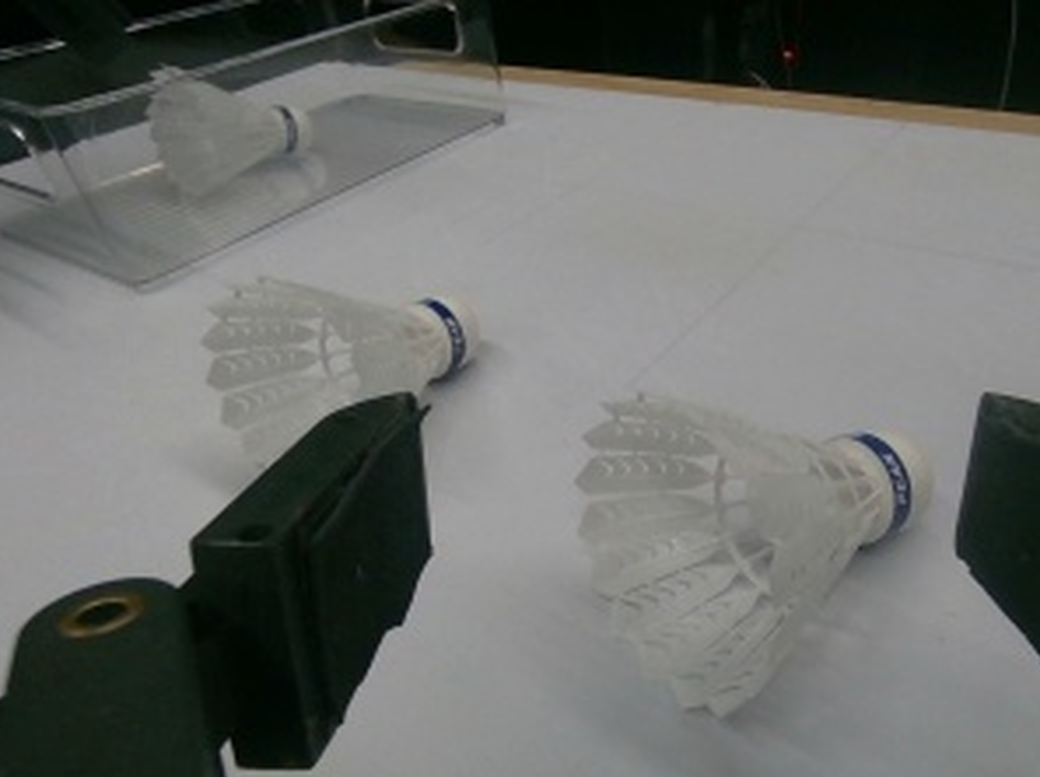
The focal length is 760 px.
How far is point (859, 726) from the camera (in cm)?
15.1
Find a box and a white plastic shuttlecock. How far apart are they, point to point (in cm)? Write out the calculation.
Box: at (383, 68), depth ≈ 39.2 cm
White plastic shuttlecock: at (316, 351), depth ≈ 22.6 cm
Offset in the image plane ≈ 16.5 cm
Depth offset = 39.2 - 22.6 = 16.6 cm
Straight-line distance = √(offset in the image plane² + depth offset²) = √(16.5² + 16.6²) = 23.4 cm
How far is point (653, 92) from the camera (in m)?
0.51
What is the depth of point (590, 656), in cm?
16.8
